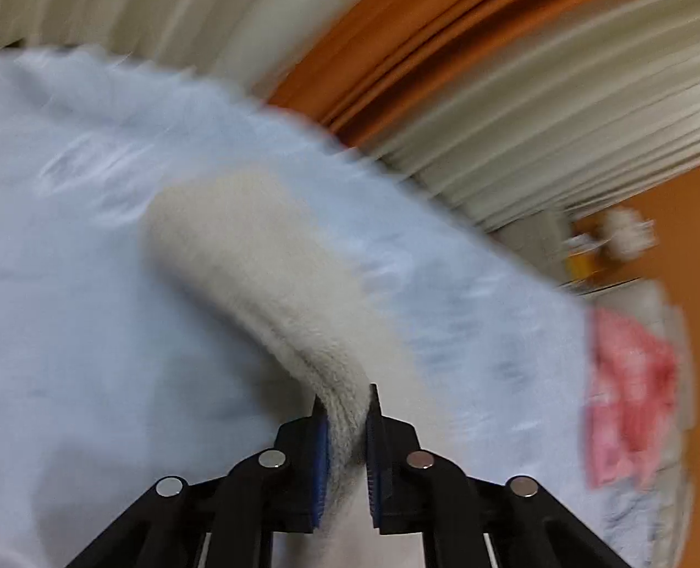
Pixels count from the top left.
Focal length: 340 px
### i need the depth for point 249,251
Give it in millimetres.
Around 125 millimetres.

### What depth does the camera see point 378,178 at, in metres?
It's roughly 0.251 metres from the lens.

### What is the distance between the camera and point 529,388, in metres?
Around 0.335 metres.

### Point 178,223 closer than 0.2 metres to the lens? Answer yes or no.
yes

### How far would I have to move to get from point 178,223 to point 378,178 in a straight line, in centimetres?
17.2 centimetres or so.

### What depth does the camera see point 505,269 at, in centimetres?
Around 39.3 centimetres.

